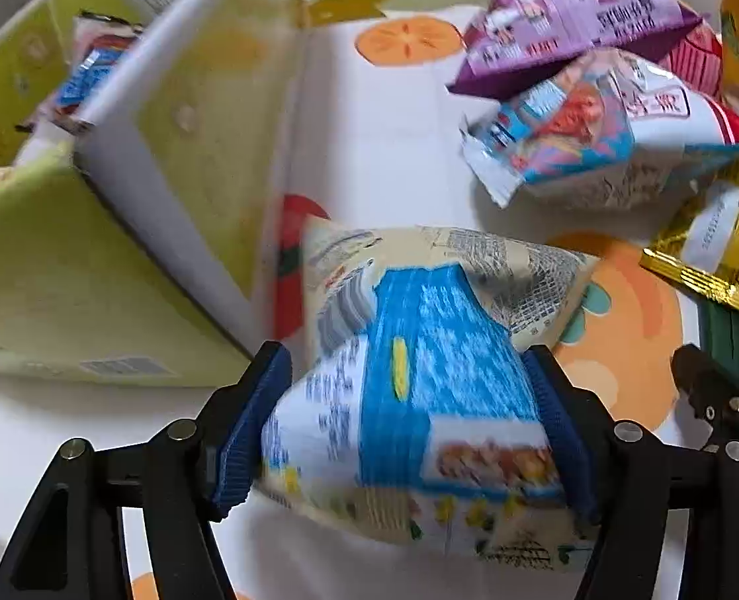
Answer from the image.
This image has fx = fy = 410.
From the camera, how far is pixel (302,530)? Round it.
Approximately 5 inches.
Quick one: depth of the white tablecloth at (394,139)? Round it.
Approximately 8 inches.
How far off is the blue-and-cream puffed snack bag at (426,391) from whoever took this picture? Round it.
Approximately 3 inches.
At what distance from the camera does pixel (669,424) appear? Round it.
Approximately 5 inches.
